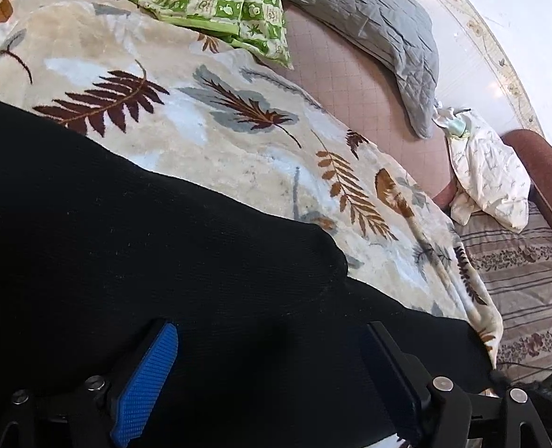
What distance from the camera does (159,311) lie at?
0.372 ft

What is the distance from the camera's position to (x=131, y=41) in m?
0.238

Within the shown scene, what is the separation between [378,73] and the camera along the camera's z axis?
22.71 inches

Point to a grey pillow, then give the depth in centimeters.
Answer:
(359, 17), 47.0 centimeters

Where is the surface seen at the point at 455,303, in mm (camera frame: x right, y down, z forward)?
(316, 132, 424)

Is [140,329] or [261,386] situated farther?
[261,386]

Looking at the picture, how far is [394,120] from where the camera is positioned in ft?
2.089

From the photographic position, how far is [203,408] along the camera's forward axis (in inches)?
4.16

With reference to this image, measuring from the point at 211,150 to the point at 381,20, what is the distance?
0.513 meters

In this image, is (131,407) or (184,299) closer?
(131,407)

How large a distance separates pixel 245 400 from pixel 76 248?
102 millimetres

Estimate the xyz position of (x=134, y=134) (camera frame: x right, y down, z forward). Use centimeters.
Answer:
(-10.1, -6.7, 18.5)

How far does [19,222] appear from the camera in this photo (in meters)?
0.085

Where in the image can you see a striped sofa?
[546,289]

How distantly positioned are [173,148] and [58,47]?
14.3cm

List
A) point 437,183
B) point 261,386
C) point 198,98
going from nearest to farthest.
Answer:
point 261,386 < point 198,98 < point 437,183

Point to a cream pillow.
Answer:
(485, 172)

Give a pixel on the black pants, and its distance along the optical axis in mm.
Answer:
(86, 252), 102 mm

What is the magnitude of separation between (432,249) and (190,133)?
1.397 feet

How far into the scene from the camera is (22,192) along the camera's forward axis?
0.091 m

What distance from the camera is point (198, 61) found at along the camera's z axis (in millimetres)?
317
